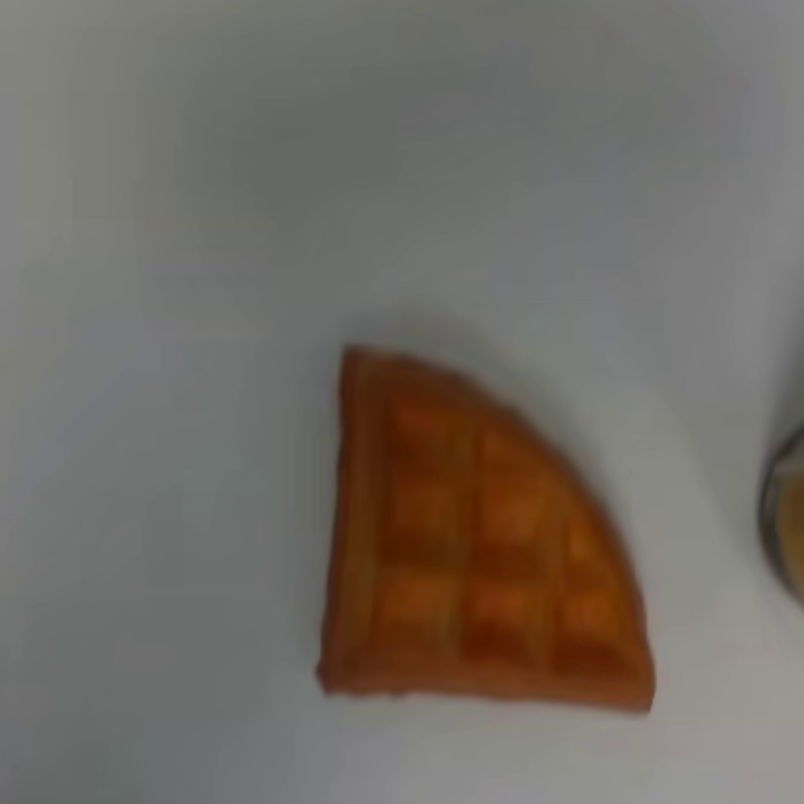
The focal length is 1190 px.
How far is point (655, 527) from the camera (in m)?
0.303
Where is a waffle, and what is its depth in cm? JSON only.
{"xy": [482, 580], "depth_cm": 27.5}
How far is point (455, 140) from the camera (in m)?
0.312
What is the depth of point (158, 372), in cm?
29.7
